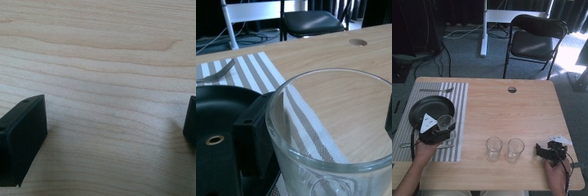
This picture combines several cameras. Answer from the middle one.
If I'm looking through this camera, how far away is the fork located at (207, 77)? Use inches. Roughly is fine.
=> 13
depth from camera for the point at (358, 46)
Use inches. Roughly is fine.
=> 17
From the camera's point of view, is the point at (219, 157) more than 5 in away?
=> No
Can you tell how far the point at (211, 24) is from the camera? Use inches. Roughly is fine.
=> 66
